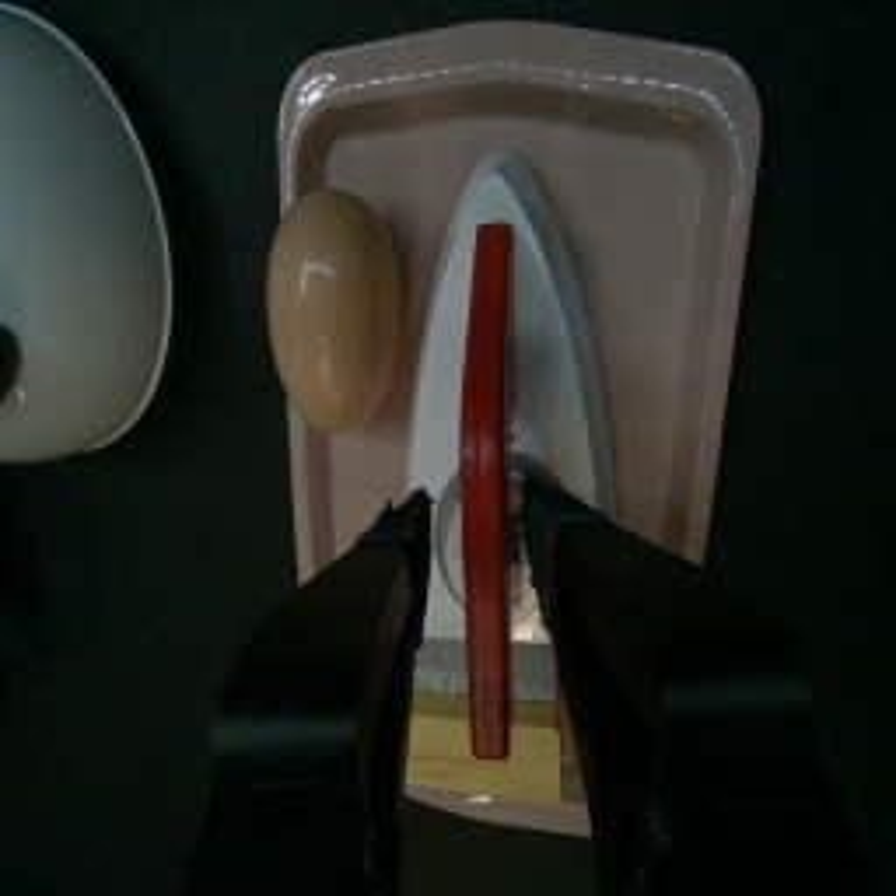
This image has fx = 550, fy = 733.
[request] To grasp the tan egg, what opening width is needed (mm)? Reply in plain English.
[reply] 42 millimetres or so.
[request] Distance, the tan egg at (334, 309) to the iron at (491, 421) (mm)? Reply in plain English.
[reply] Just about 65 millimetres.
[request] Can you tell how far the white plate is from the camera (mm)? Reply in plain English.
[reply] 172 millimetres, roughly.
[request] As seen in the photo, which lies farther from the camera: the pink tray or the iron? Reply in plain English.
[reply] The pink tray, I'd say.
